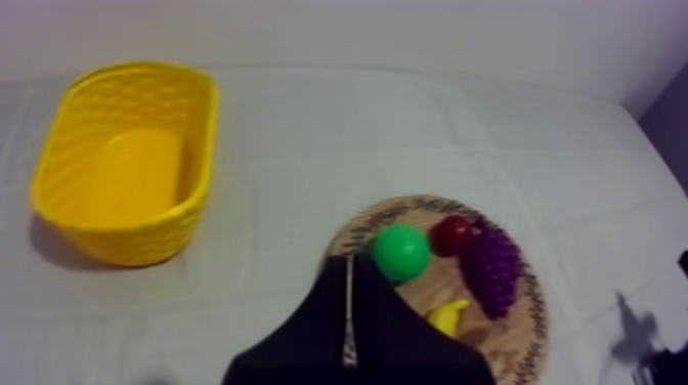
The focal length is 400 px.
Estimate how far from the lens the spot at pixel (x=175, y=174) is. 0.47m.
Estimate how far from the lens the spot at pixel (x=448, y=43) is. 0.72m.
Estimate how far from the lens the spot at pixel (x=535, y=159) is. 0.73m.
Estimate how far from the lens the spot at pixel (x=117, y=208) is. 0.42m.
Estimate how far from the lens the spot at pixel (x=156, y=326) is. 0.37m.
Estimate how far from the lens the spot at pixel (x=553, y=253) is. 0.58m.
